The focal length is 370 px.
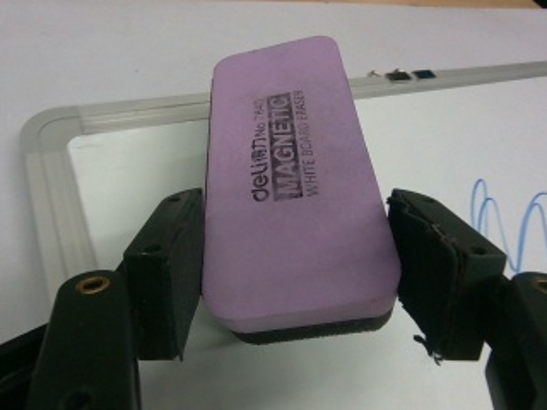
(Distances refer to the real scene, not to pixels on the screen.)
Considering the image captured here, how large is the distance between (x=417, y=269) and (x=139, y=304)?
5.7cm

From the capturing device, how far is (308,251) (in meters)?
0.085

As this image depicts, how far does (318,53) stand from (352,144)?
4.9 cm

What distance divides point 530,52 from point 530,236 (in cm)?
25.8

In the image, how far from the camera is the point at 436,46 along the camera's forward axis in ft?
1.054

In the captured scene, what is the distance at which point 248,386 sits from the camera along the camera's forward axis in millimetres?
126

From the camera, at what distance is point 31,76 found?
0.186 metres

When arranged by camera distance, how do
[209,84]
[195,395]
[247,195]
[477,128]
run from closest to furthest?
[247,195] < [195,395] < [209,84] < [477,128]

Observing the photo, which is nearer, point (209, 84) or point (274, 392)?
point (274, 392)

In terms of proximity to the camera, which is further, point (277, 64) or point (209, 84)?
point (209, 84)

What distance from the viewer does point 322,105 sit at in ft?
0.365

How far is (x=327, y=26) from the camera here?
293 mm

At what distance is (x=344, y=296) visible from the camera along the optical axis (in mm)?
79

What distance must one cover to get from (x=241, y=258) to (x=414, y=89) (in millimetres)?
219

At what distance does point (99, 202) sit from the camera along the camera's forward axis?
0.487 ft

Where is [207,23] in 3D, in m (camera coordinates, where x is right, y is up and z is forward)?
(-0.045, 0.125, 0.253)

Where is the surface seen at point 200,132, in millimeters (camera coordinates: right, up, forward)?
(-36, 36, 183)
